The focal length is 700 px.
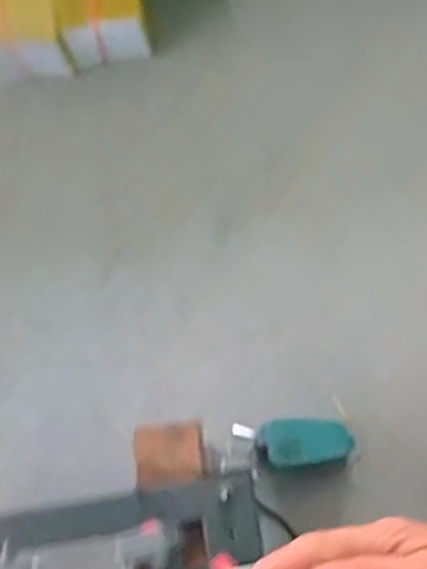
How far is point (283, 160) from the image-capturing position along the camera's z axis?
1469 mm

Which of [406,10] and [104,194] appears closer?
[104,194]

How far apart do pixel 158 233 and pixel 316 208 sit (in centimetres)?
33.2

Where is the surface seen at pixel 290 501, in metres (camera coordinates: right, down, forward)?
(0.130, 0.368, 1.152)

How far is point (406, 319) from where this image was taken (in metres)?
1.400

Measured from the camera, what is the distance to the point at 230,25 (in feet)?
4.848

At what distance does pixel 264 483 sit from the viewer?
3.790 feet

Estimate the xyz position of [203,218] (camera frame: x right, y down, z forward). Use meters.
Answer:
(-0.016, -0.128, 1.410)

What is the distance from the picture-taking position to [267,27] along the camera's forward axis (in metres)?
1.494

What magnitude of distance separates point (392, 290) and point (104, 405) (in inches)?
24.35

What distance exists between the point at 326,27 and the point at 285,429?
0.871 meters

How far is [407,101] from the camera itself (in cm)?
155.0

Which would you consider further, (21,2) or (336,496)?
(21,2)

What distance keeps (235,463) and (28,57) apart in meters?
0.880

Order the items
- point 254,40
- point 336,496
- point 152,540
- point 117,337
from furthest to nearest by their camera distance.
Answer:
1. point 254,40
2. point 117,337
3. point 336,496
4. point 152,540

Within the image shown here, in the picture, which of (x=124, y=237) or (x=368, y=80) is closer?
(x=124, y=237)

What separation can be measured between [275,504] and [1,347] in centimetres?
56.4

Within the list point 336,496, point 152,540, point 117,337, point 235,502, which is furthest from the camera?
point 117,337

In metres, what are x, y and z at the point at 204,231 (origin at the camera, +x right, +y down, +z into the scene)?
(-0.015, -0.102, 1.407)

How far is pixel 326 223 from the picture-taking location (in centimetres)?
145.4

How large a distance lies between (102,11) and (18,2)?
0.520 feet

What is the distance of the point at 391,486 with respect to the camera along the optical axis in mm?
1169

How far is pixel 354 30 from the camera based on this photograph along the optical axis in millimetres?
1526
